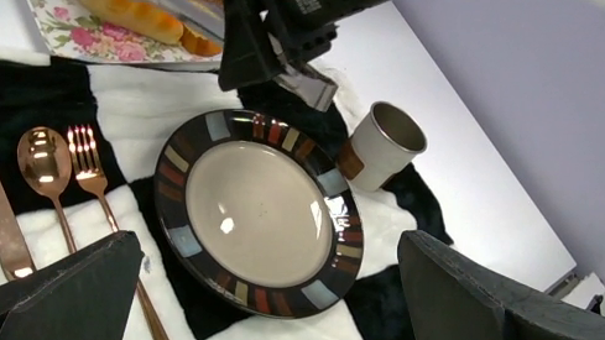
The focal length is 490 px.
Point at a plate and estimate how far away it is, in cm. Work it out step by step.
Location: (259, 212)
Edges: (167, 143), (353, 283)
Size in the image = sqrt((353 - 167)^2 + (283 - 143)^2) = 233 px
True size ≈ 21.8 cm
Depth = focal length * true size / size in the image = 490 * 21.8 / 233 = 45.8 cm
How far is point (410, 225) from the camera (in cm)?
57.3
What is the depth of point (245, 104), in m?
0.53
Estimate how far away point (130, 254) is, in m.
0.14
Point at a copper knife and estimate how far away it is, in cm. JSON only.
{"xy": [5, 233], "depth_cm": 33.7}
